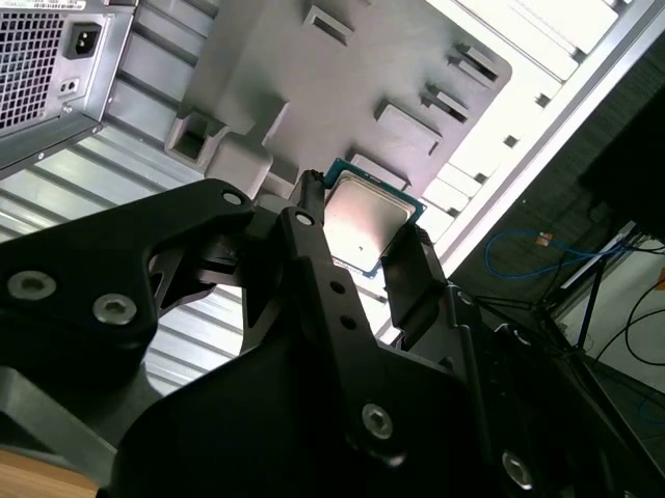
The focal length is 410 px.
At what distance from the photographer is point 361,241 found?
0.16m

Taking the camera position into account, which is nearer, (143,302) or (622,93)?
(143,302)

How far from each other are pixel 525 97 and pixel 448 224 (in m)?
0.13

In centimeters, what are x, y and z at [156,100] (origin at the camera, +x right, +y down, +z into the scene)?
(-14.6, -12.3, 34.1)

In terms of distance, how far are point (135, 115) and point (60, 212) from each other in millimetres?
131

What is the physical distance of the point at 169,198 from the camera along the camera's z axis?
9.7 centimetres

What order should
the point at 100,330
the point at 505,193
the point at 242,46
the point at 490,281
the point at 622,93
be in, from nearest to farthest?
the point at 100,330
the point at 242,46
the point at 505,193
the point at 622,93
the point at 490,281

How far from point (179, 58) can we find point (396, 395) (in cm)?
33.6

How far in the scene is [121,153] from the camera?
364 millimetres

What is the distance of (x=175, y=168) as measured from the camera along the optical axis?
1.215 feet

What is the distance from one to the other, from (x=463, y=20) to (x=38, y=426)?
1.145 feet

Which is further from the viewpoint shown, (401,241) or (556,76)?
(556,76)

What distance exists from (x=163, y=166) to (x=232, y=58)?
0.12 meters

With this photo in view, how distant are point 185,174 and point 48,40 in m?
0.14

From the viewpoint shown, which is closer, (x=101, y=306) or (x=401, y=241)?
(x=101, y=306)

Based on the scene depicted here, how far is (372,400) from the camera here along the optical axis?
68 millimetres

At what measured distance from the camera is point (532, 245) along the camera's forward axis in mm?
1370

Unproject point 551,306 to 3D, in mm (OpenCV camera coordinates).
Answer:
(737, 201, 1371)

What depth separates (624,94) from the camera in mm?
1123

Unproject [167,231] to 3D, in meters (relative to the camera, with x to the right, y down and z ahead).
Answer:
(-0.035, -0.003, 0.087)

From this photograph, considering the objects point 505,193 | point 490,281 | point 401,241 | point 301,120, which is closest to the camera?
point 401,241

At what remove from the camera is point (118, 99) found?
13.38 inches

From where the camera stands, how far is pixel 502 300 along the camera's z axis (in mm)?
1454
